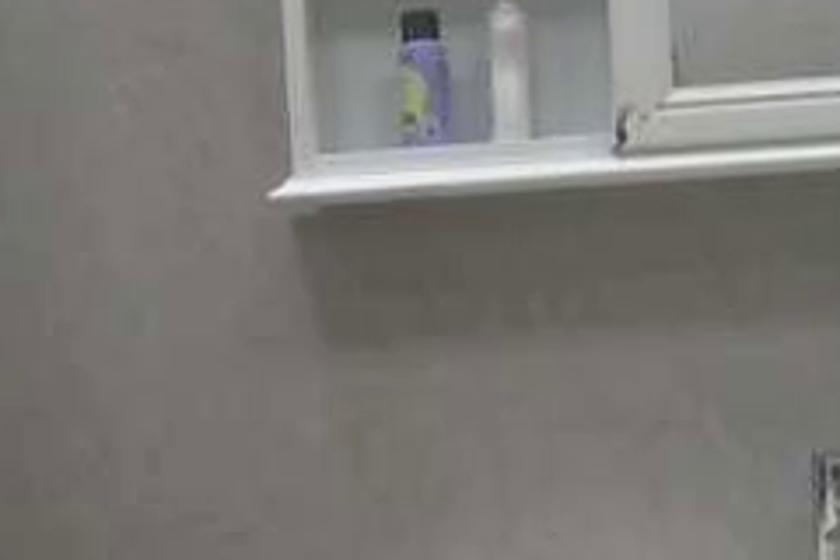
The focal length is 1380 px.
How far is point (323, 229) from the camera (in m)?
1.284
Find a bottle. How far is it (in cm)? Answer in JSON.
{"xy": [425, 64], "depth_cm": 119.4}
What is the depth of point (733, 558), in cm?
128.9
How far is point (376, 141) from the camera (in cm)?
127.8
